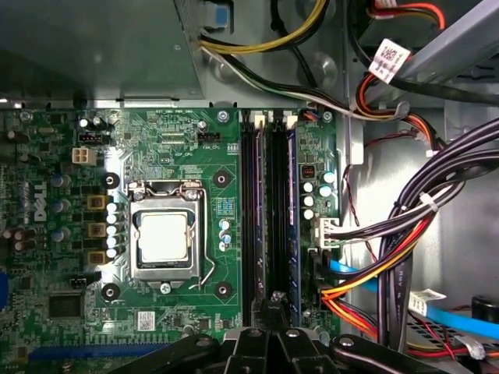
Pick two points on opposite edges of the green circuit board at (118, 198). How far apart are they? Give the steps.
Physical size ~ 15.8 cm
Edges: (118, 110), (120, 344)
Size in the image = sqrt((120 - 118)**2 + (344 - 110)**2) = 234 px
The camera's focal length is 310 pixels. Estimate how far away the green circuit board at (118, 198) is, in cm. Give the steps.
Depth = focal length * physical size / size in the image = 310 * 15.8 / 234 = 20.9 cm
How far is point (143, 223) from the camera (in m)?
0.202
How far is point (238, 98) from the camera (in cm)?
22.3
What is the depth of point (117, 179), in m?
0.207
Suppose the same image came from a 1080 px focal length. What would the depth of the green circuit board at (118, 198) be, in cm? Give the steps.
Depth = focal length * physical size / size in the image = 1080 * 15.8 / 234 = 72.9 cm
